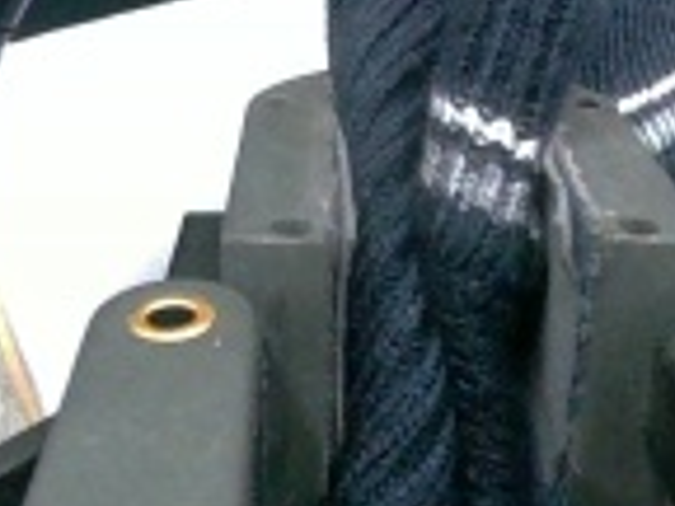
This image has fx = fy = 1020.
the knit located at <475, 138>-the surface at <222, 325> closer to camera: surface at <222, 325>
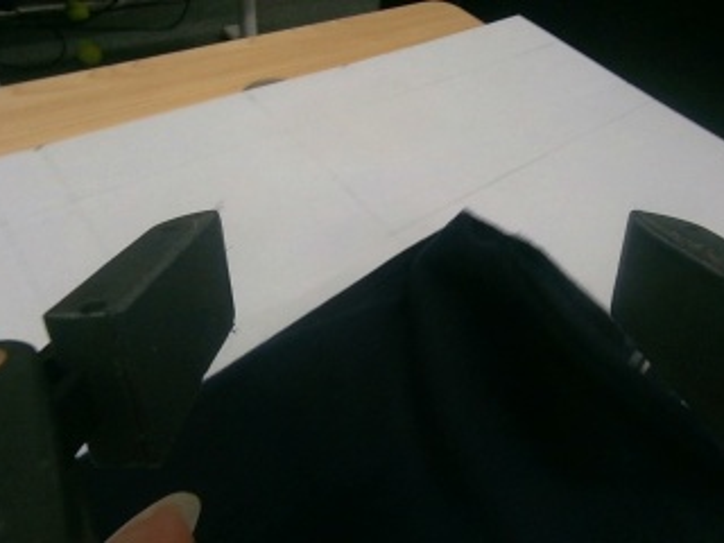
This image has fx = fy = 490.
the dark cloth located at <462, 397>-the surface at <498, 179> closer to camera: dark cloth located at <462, 397>
